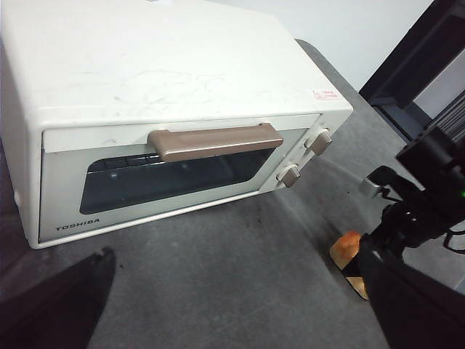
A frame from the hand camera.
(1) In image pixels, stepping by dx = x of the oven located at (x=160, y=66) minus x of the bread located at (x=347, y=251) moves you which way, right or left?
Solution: Left
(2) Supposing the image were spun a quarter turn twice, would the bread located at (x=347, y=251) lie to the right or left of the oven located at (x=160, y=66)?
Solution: Left
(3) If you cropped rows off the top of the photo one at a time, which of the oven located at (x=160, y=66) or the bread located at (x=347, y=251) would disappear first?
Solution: The oven
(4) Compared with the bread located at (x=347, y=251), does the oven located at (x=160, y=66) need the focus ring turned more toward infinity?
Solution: No
